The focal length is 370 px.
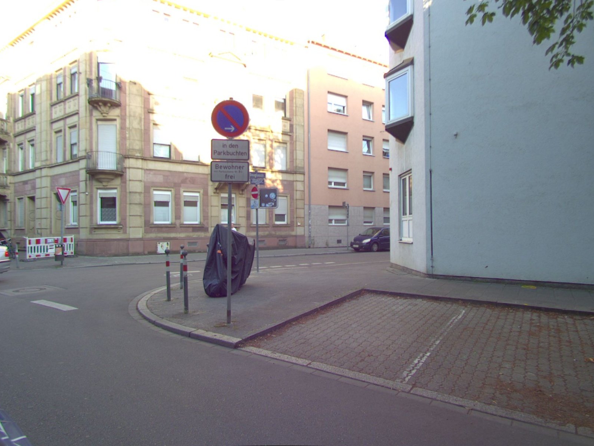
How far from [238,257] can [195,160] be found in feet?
48.6

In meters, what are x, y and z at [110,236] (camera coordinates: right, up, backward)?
(-9.62, -0.66, -18.79)

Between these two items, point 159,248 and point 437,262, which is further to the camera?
point 159,248

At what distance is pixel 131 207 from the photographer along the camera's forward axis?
758 inches

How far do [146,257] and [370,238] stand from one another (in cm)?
1374

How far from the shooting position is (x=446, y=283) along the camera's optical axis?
29.3 feet

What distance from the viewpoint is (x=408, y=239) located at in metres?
11.6

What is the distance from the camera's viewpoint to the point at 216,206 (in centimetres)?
2195

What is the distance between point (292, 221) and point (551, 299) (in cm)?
1870

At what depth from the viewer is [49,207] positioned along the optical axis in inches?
849

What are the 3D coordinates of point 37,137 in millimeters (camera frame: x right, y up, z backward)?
(-16040, 5145, -22255)

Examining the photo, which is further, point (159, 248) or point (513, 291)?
point (159, 248)

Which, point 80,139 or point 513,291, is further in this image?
point 80,139

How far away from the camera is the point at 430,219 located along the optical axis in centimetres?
974

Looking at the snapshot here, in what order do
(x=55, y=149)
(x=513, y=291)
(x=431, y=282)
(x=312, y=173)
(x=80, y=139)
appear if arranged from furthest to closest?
(x=312, y=173) > (x=55, y=149) > (x=80, y=139) > (x=431, y=282) > (x=513, y=291)

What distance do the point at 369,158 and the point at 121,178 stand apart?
18.4 meters

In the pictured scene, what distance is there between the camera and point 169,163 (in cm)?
2053

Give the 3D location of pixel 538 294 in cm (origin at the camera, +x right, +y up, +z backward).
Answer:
(489, -142, -771)

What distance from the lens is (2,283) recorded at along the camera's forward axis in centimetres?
1009

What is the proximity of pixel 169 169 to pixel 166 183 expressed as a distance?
0.79 meters

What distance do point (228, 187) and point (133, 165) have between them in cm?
552

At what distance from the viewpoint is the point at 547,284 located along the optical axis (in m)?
8.41

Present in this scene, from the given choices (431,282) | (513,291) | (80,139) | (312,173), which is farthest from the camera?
(312,173)
